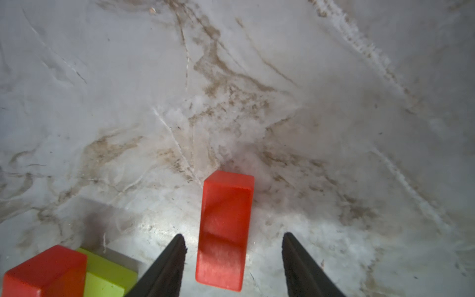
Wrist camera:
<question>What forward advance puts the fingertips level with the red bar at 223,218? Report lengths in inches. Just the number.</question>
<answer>0.4</answer>
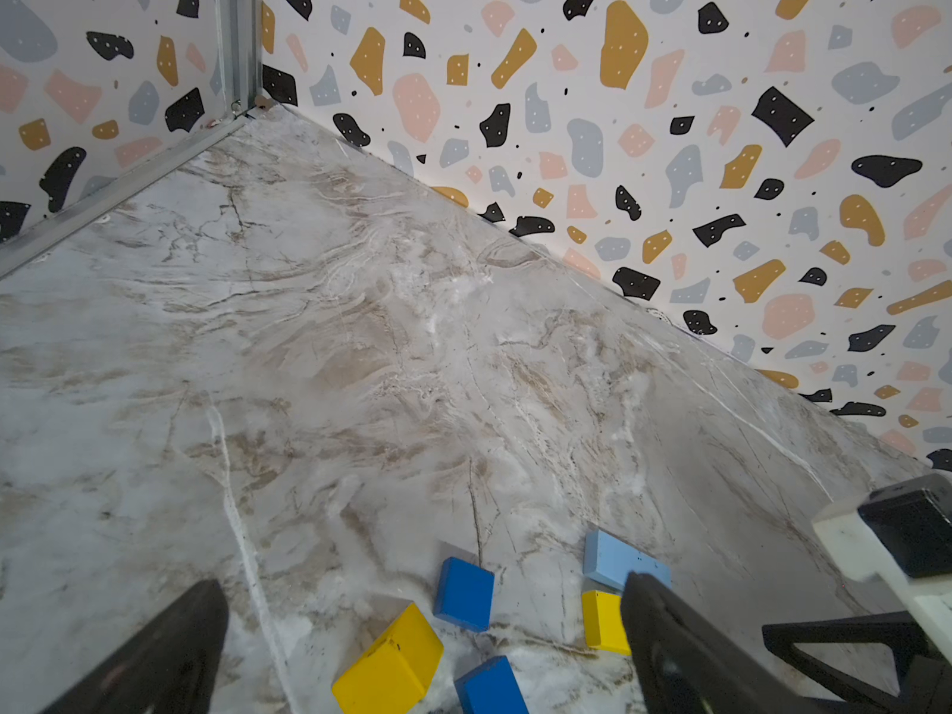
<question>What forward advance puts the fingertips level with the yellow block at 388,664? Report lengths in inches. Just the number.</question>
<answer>2.2</answer>
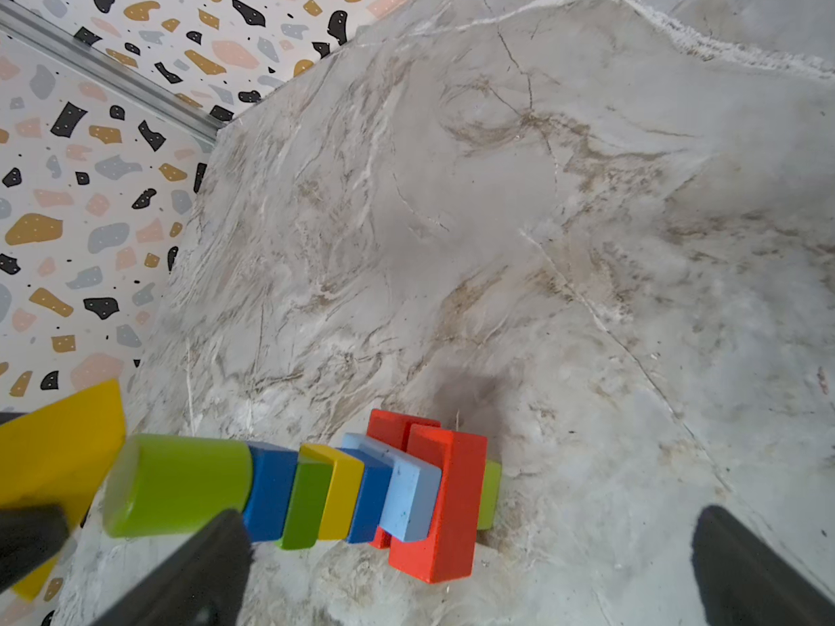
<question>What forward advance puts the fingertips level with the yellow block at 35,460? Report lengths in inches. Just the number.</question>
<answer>1.2</answer>
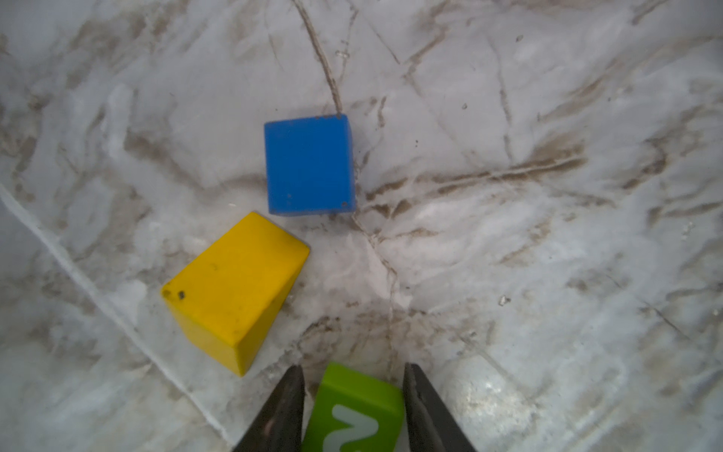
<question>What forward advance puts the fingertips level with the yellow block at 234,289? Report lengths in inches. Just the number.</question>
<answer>0.3</answer>
